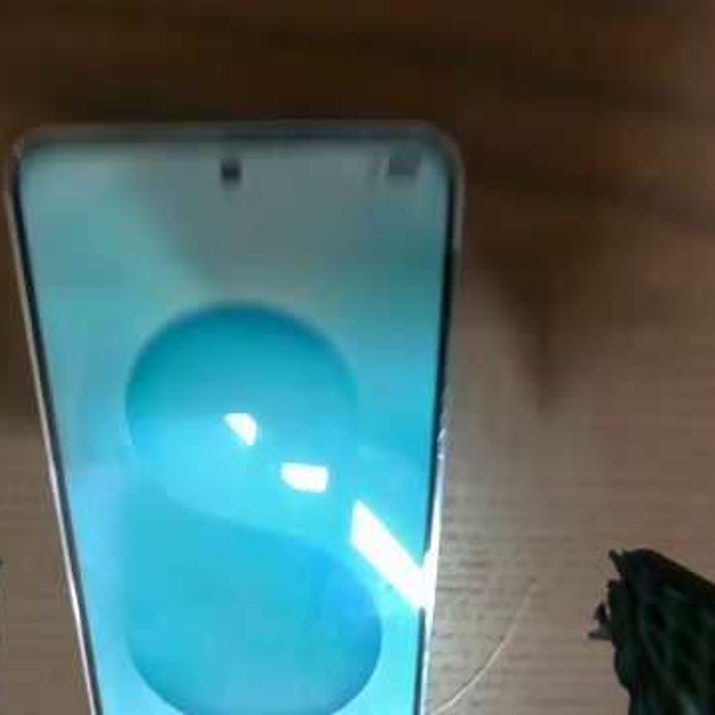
Input: Gripper vs the phone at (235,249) in the camera picture: move up or move down to point straight at it?
Output: Up
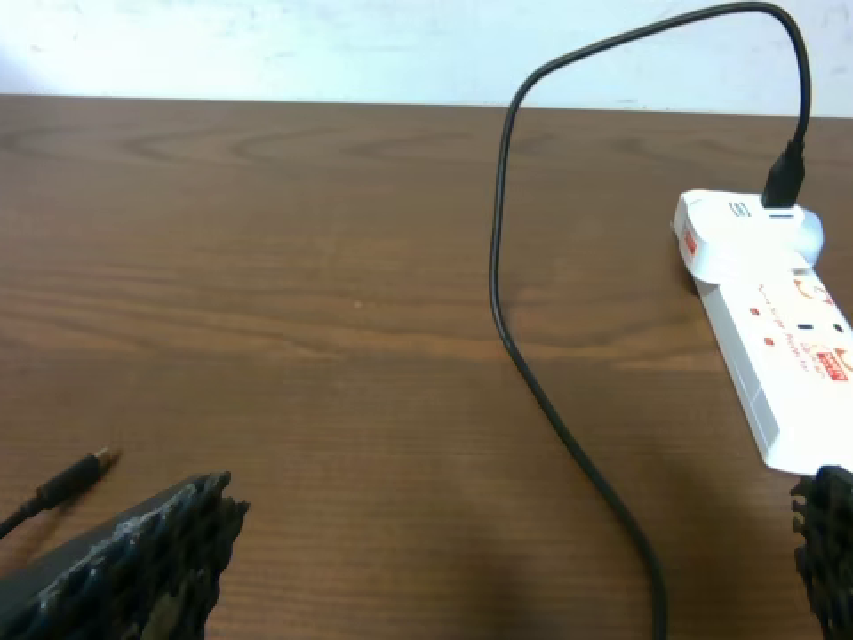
Input: Gripper vs the black plug at (788,171) in the camera picture: move up or move down to point straight at it?
Output: Up
